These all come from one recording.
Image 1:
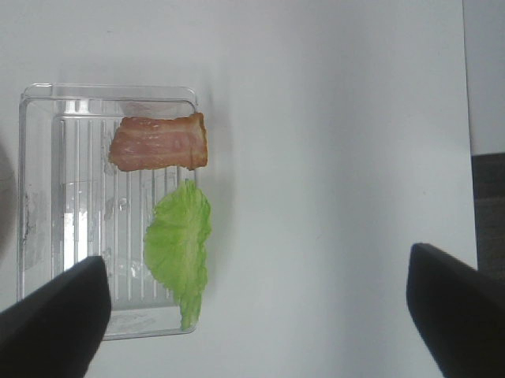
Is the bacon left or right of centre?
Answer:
left
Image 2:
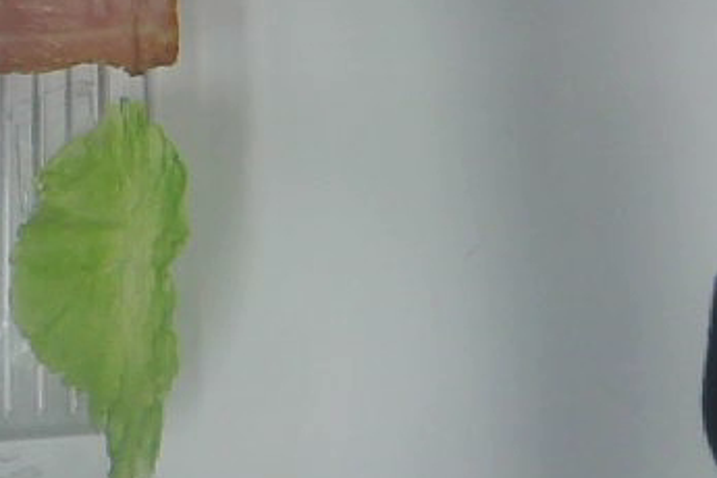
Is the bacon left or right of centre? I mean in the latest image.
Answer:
left
